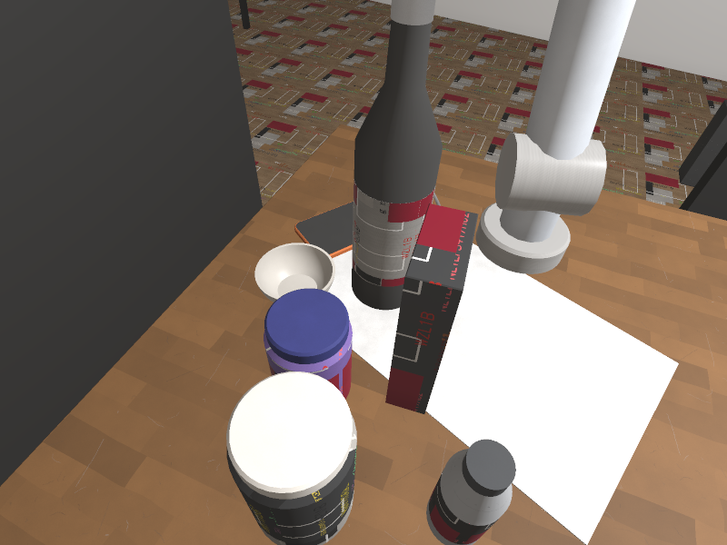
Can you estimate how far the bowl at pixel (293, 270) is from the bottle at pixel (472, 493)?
Roughly 31.9 centimeters

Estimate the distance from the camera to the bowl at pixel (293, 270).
Roughly 51.6 centimeters

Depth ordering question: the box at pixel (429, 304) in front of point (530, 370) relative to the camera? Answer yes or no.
Yes

